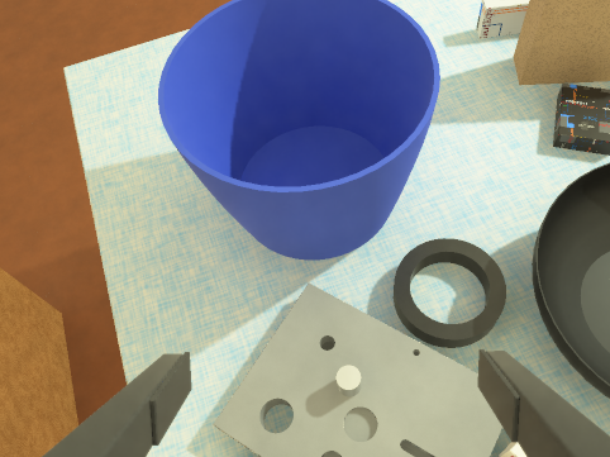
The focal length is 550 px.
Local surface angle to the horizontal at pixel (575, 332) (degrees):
27
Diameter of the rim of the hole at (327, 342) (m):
0.014
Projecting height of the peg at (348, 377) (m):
0.025
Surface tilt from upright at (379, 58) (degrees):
9
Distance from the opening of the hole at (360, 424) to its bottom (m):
0.006
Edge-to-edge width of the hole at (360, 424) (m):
0.029
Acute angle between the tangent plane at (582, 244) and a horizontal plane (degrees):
27
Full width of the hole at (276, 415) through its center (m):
0.030
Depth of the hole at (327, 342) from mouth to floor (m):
0.017
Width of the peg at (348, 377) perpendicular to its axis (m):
0.021
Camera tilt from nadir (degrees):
31
